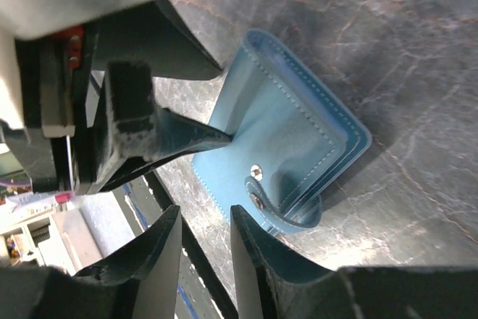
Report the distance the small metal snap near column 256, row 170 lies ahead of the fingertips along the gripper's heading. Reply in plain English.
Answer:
Close to 0.025 metres.
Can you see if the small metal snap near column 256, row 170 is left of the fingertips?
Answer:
No.
